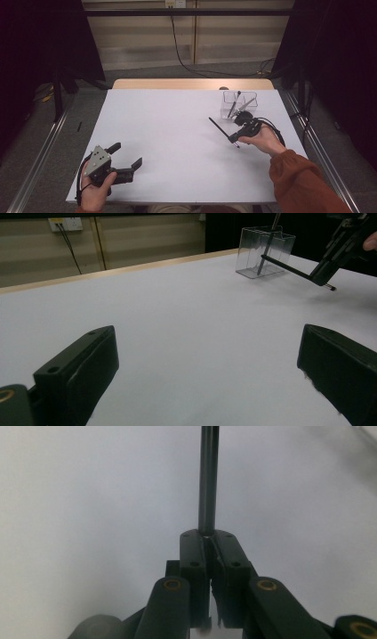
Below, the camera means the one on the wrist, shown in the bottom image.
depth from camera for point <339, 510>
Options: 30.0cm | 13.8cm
13.8cm
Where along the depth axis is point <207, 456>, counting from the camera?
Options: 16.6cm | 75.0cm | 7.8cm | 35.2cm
7.8cm
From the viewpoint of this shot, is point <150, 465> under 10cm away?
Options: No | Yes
No
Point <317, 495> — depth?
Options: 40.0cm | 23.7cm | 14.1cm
14.1cm
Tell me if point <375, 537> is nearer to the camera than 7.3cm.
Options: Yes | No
No
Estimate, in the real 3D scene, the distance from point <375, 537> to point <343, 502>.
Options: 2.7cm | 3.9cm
2.7cm
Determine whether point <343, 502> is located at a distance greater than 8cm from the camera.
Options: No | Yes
Yes
